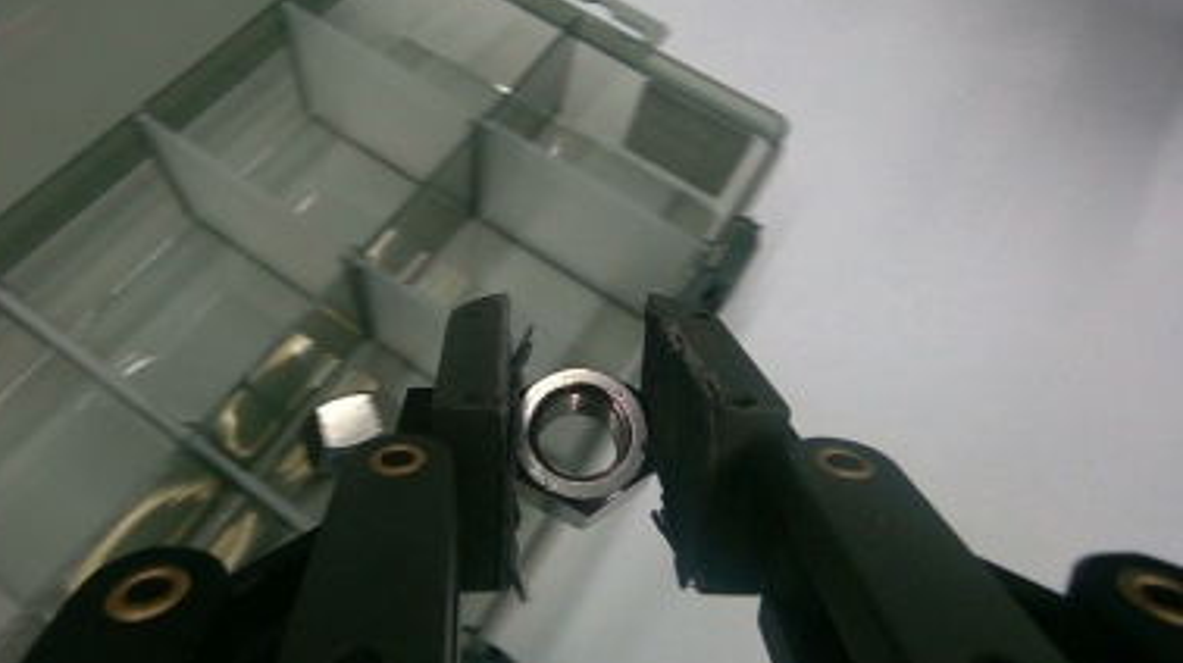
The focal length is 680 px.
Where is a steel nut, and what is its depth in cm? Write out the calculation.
Position in the image: (580, 395)
Edge pixels: (577, 369), (587, 522)
Span in pixels = sqrt((587 - 577)**2 + (522 - 369)**2) = 153 px
True span ~ 2.0 cm
Depth = focal length * true span / span in pixels = 680 * 2.0 / 153 = 8.9 cm
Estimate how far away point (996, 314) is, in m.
0.210
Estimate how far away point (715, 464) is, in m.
0.066
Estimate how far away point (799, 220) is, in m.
0.217
